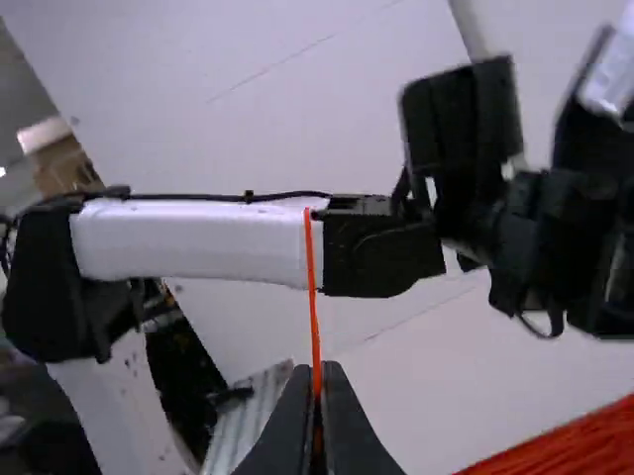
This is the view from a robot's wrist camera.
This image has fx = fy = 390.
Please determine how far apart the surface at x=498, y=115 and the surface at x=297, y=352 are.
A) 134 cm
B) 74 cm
B) 74 cm
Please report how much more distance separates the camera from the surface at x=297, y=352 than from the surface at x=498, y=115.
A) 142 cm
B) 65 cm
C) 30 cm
B) 65 cm
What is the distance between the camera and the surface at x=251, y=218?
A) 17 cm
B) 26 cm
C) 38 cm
B) 26 cm
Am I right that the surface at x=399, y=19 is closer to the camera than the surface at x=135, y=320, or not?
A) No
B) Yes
A) No
